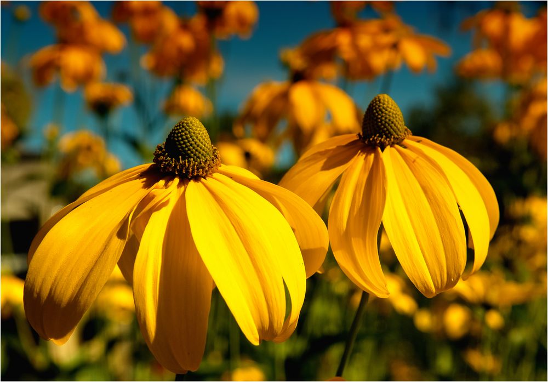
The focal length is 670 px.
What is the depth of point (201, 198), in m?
0.20
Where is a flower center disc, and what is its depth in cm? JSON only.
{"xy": [187, 150], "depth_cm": 20.9}
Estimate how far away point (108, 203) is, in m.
0.20
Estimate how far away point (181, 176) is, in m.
0.21
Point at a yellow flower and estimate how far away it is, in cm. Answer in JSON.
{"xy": [177, 251], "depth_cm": 18.9}
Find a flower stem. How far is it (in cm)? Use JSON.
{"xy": [352, 333], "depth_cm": 19.3}
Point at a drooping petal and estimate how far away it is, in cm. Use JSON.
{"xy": [172, 285], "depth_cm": 18.3}
